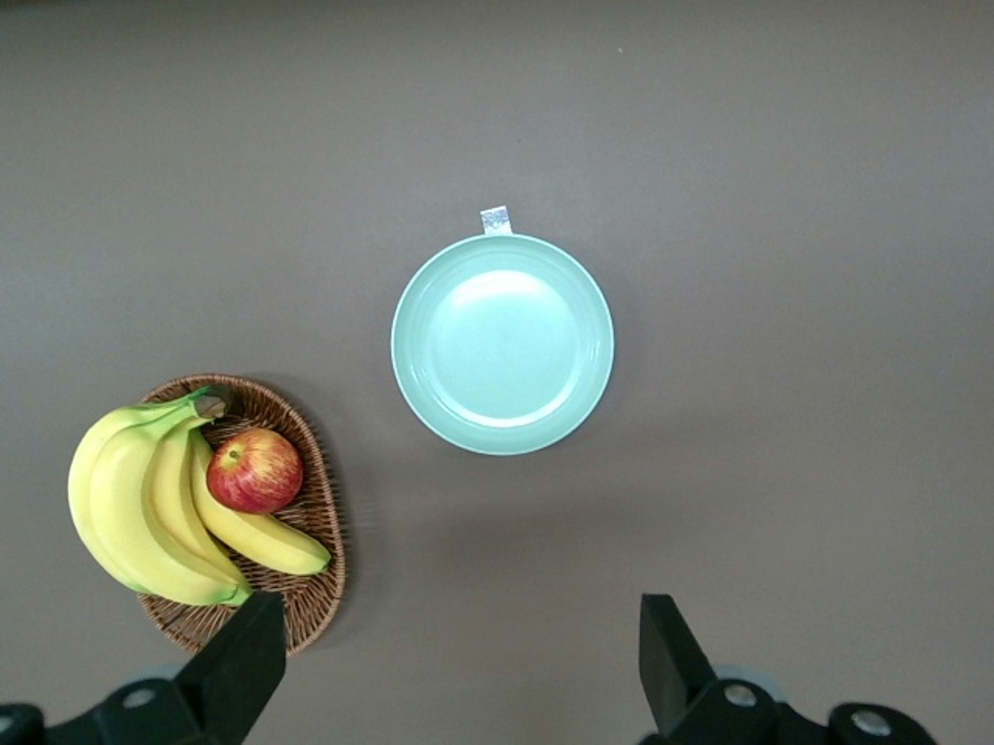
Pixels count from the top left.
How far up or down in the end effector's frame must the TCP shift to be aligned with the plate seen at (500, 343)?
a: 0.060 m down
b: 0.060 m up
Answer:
b
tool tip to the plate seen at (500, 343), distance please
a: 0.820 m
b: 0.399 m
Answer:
b
